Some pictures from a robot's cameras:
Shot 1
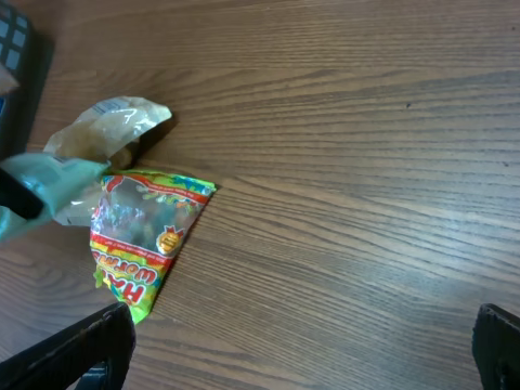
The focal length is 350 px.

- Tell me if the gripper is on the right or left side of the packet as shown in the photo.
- Right
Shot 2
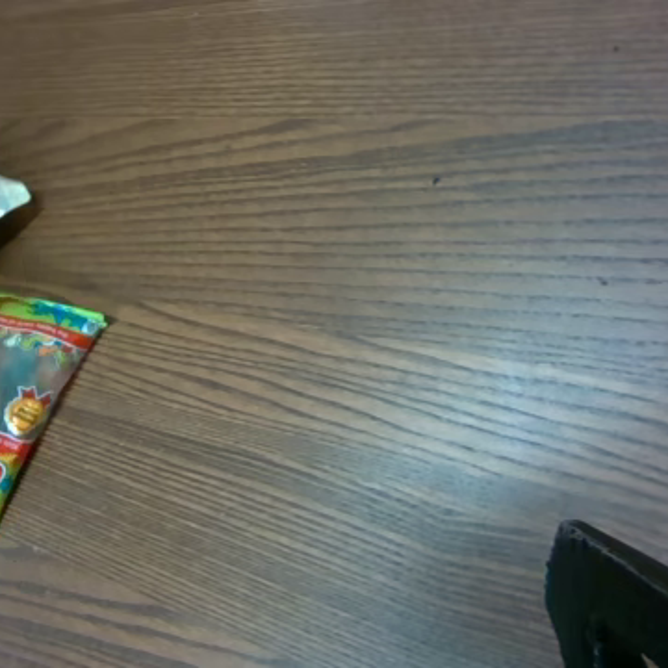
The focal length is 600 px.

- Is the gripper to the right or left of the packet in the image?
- Right
